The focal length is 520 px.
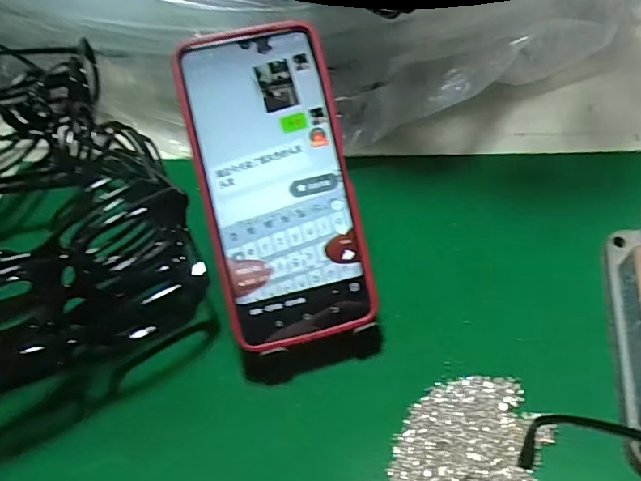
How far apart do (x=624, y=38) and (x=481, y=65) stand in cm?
17.2

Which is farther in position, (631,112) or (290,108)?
(631,112)

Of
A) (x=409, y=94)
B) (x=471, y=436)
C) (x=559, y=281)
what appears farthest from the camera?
(x=409, y=94)

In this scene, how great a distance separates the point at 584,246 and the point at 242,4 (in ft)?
0.907

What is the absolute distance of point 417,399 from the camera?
277mm

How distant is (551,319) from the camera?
0.300 meters

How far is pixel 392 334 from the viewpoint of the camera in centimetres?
30.0

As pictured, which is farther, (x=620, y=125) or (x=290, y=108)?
(x=620, y=125)

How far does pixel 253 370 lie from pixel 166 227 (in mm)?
98

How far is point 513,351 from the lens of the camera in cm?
29.1

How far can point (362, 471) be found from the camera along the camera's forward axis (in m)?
0.259

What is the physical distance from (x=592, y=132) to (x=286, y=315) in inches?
10.95

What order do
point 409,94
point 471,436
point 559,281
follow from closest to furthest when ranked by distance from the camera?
point 471,436, point 559,281, point 409,94

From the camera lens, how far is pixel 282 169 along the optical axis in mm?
283

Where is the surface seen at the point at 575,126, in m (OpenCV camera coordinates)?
(0.196, -0.087, 0.398)

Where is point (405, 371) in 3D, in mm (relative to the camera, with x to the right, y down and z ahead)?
(47, 73, 287)

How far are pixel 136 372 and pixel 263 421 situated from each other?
0.264 feet

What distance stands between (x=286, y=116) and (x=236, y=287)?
97 millimetres

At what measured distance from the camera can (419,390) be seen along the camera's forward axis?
0.921 ft

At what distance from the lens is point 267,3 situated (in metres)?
0.357

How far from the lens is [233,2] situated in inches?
14.10

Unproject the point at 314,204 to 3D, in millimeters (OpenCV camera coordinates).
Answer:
(-3, -20, 285)
